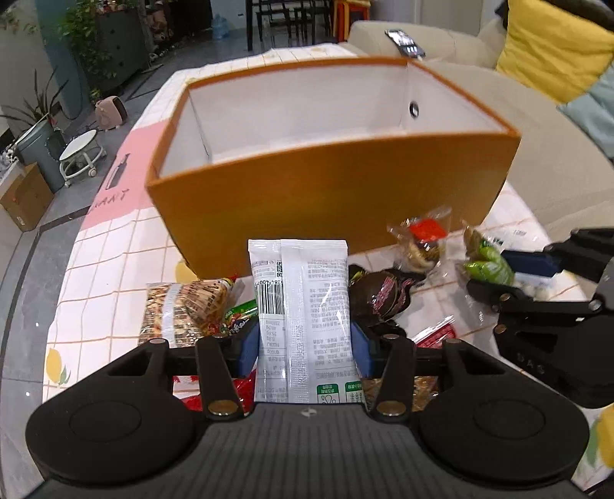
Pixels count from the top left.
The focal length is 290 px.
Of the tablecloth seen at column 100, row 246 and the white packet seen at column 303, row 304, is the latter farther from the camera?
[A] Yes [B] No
[B] No
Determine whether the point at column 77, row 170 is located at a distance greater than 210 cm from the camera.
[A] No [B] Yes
[A] No
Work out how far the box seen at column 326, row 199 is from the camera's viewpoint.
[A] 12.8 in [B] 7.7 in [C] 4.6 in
[B] 7.7 in
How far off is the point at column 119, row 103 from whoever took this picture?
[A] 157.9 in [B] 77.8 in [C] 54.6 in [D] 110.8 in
[C] 54.6 in
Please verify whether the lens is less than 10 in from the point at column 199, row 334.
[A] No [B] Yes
[B] Yes
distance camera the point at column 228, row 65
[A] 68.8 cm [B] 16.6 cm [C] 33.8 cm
[A] 68.8 cm
